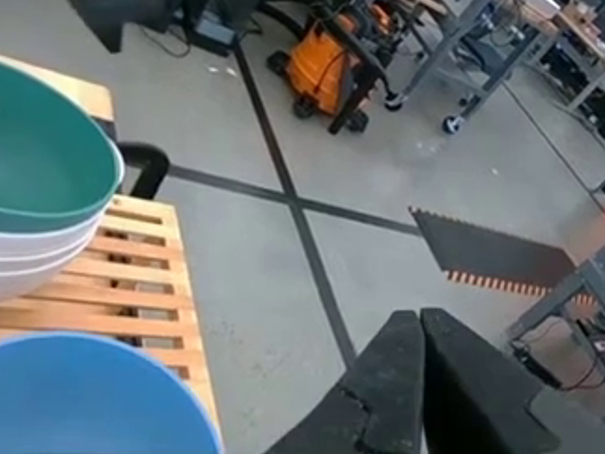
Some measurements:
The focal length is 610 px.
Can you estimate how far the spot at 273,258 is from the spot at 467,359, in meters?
2.183 m
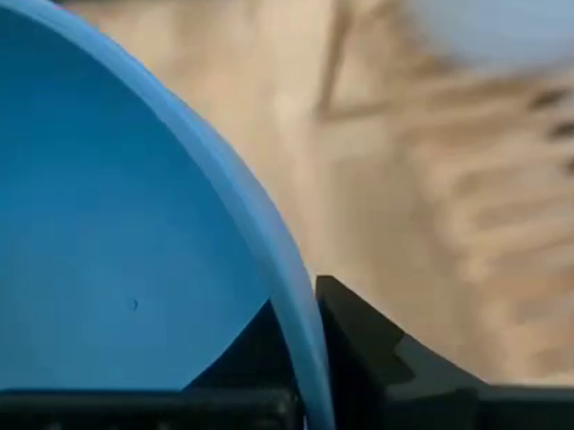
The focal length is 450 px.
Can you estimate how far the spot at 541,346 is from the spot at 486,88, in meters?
0.168 m
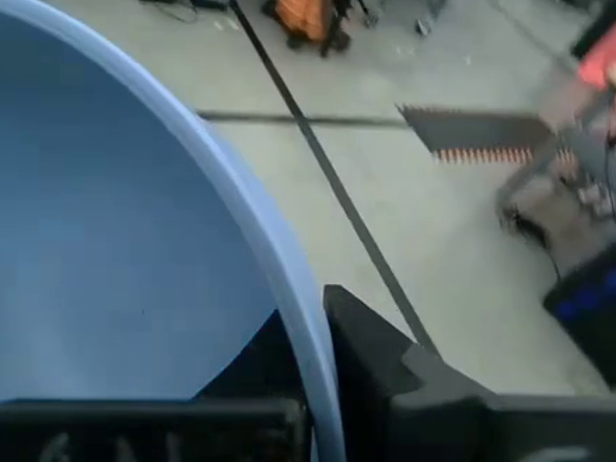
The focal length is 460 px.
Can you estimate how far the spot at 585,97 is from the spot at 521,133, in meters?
1.441 m
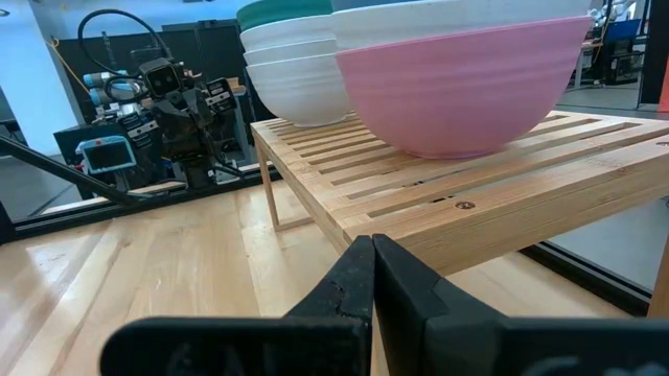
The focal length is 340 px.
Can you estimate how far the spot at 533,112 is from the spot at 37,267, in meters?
0.676 m
